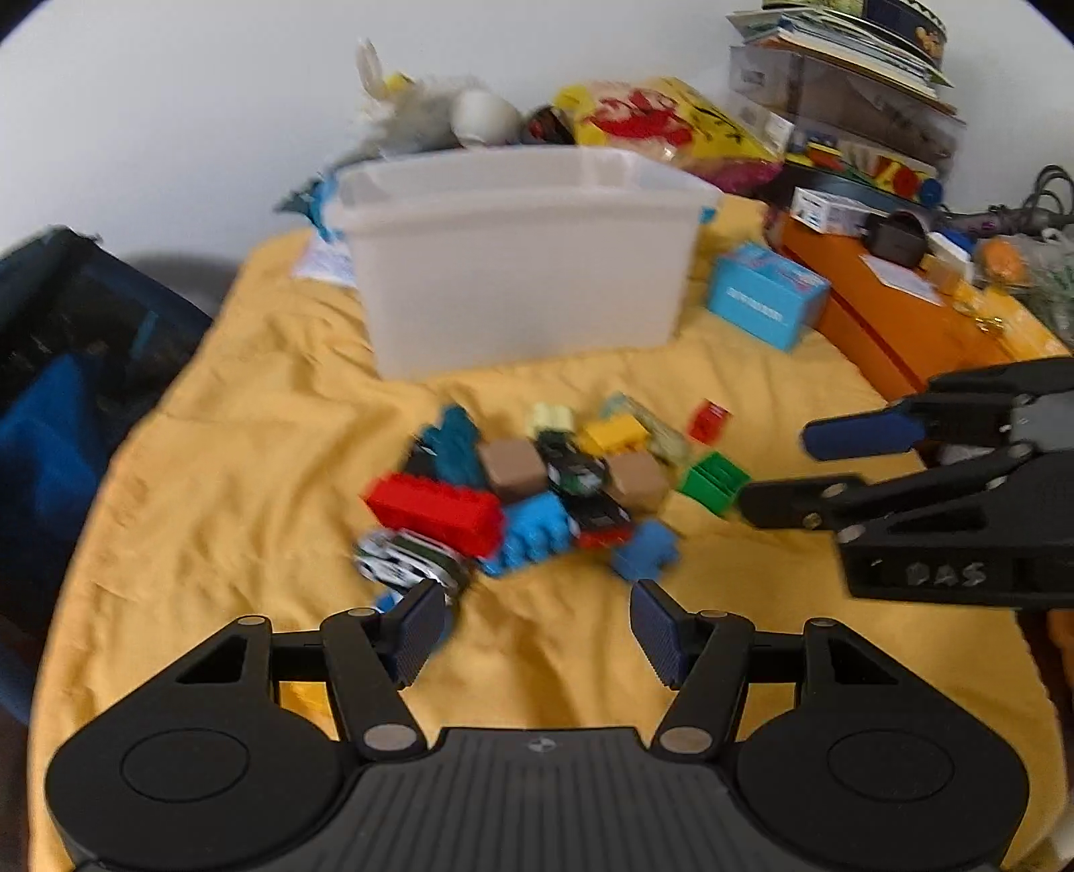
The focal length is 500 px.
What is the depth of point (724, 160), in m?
0.486
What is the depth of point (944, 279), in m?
0.361
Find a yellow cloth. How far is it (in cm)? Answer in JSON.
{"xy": [235, 470], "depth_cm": 28.7}
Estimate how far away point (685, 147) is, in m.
0.473
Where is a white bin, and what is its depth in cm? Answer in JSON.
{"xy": [517, 262], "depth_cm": 30.7}
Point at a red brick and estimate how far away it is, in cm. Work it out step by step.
Pixel: (437, 514)
Edges: (428, 538), (441, 482)
Size in the image = sqrt((441 - 428)**2 + (538 - 482)**2) = 57 px
True size ~ 2.8 cm
Distance from the camera = focal length * true size / size in the image = 500 * 2.8 / 57 = 24.6 cm
